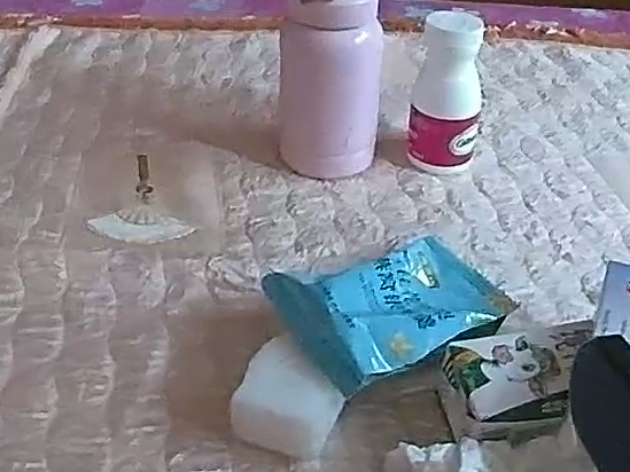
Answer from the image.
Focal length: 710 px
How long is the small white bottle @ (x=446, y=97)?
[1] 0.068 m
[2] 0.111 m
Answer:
2
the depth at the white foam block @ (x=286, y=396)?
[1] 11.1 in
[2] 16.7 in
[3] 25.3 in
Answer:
1
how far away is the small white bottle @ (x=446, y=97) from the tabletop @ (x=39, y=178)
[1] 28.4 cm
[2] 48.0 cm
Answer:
1
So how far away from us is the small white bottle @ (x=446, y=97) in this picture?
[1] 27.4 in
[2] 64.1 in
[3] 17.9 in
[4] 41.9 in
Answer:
3
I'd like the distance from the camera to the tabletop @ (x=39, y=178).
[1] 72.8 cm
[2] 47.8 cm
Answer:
2
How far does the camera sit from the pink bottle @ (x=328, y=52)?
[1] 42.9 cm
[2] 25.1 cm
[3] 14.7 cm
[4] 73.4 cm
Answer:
1
